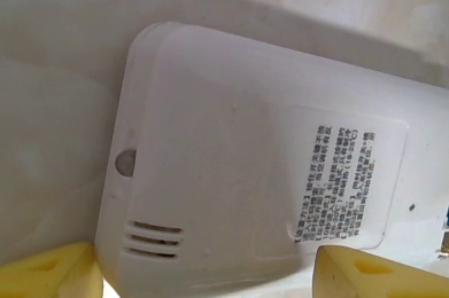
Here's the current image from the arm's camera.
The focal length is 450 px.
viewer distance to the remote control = 0.088 metres
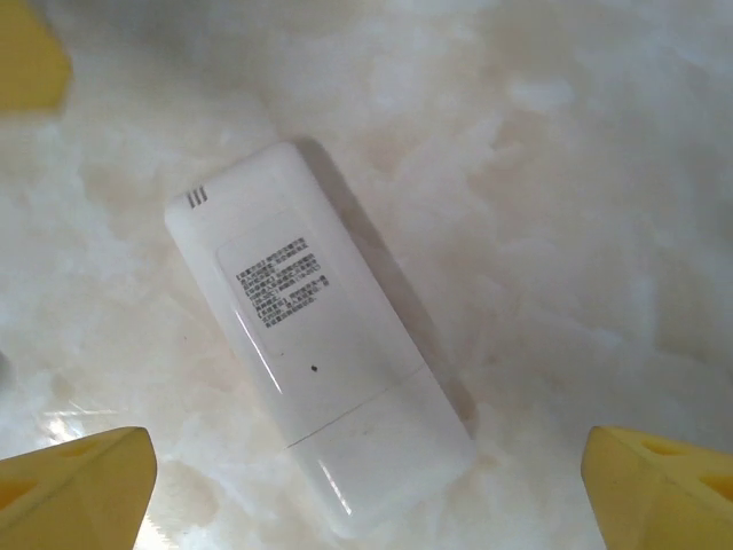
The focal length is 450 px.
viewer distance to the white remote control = 0.145 metres
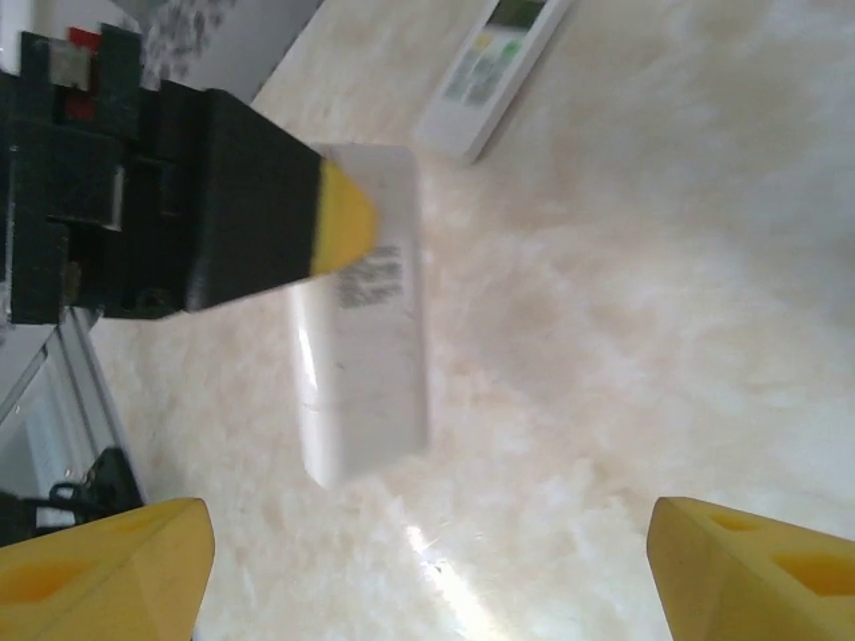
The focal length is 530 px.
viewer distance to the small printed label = 0.191 metres
